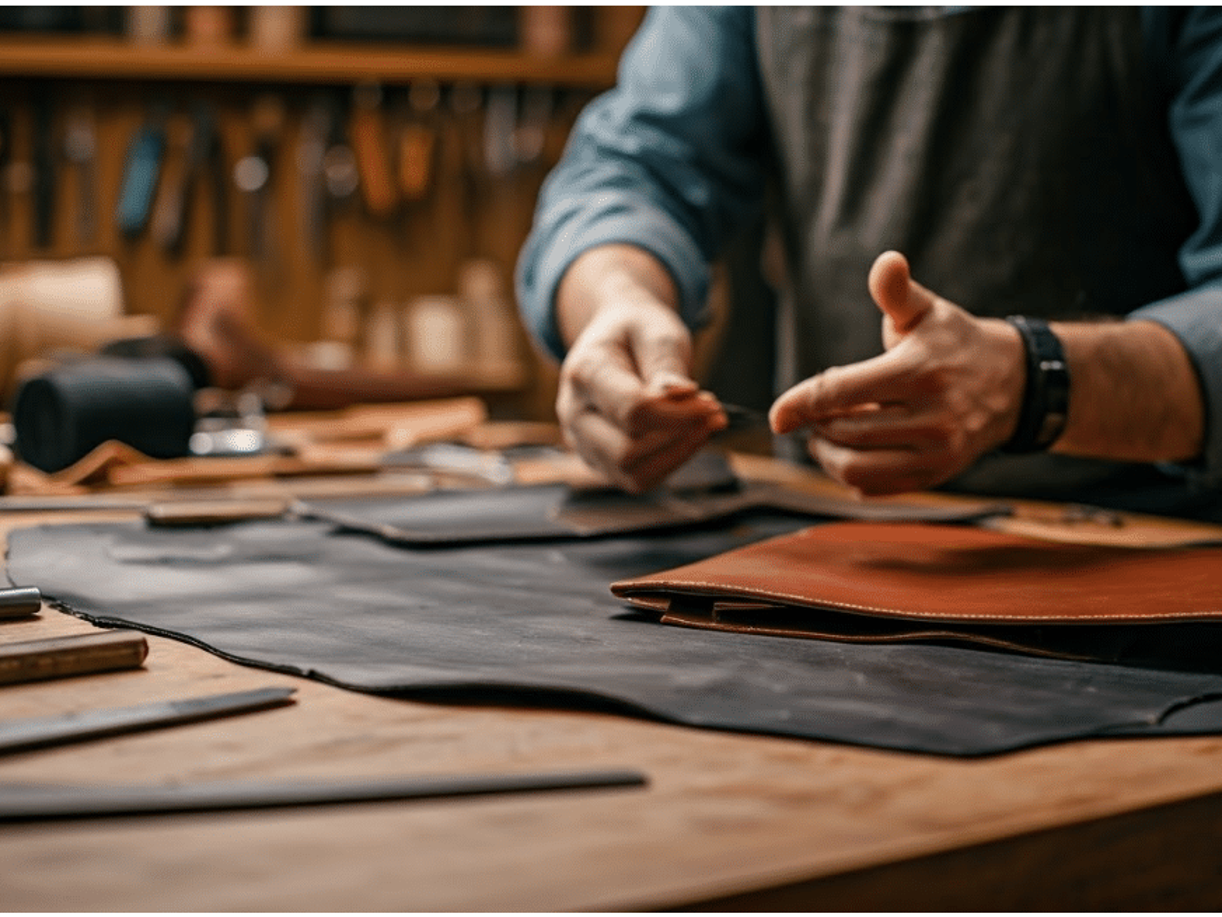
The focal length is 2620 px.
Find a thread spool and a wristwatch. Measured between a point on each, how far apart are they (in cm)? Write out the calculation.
Thread spool: pixel (104, 411), depth: about 153.7 cm
Wristwatch: pixel (1040, 387), depth: about 123.4 cm
Difference in the image plane: about 51.0 cm
Depth difference = 153.7 - 123.4 = 30.3 cm
Straight-line distance = sqrt(difference in the image plane^2 + depth difference^2) = sqrt(51.0^2 + 30.3^2) = 59.3 cm
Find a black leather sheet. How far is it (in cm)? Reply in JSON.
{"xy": [618, 647], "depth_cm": 103.5}
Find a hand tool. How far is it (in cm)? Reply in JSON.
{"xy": [63, 728], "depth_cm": 91.4}
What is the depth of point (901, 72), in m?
1.586
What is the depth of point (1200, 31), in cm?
142.0
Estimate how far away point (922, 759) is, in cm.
90.1
